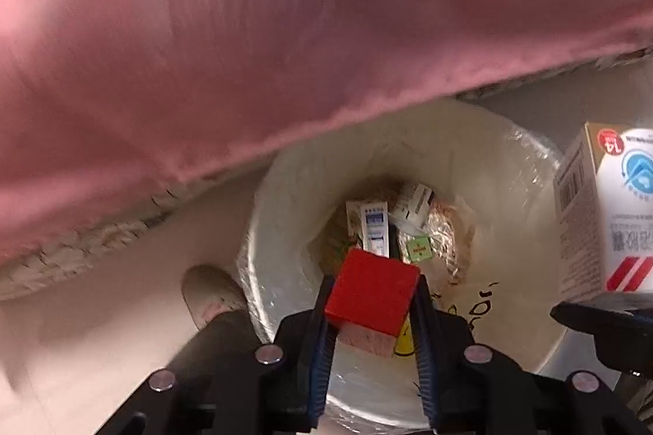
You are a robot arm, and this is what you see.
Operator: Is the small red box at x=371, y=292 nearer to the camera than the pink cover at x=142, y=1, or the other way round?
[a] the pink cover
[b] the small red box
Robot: a
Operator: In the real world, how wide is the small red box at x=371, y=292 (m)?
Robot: 0.020 m
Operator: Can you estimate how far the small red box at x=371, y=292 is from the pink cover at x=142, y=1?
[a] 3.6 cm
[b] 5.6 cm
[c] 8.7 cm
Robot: c
